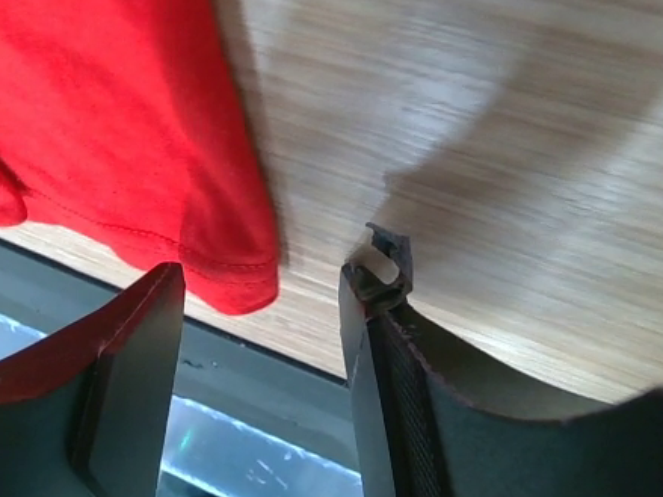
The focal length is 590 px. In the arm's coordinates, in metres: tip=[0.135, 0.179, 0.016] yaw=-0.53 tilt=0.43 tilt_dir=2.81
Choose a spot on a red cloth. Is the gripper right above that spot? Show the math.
Red cloth: pixel (5, 53)
Spot straight below the gripper: (260, 276)
Offset right in the image ≈ -0.059 m
Offset up in the image ≈ 0.049 m
Image right, in the arm's axes = (cos(yaw), sin(yaw)) = (cos(-0.53), sin(-0.53)) = (0.863, -0.506)
Image up, in the arm's axes = (-sin(yaw), cos(yaw)) = (0.506, 0.863)
Move = offset right · image right + offset up · image up = -0.059 · (0.863, -0.506) + 0.049 · (0.506, 0.863) = (-0.026, 0.072) m
Goal = tip + move = (0.135, 0.179) + (-0.026, 0.072) = (0.109, 0.251) m
Length of the move = √((-0.026)² + 0.072²) = 0.077 m
Lined up (within 0.02 m)? 0.077 ≥ 0.02, so no
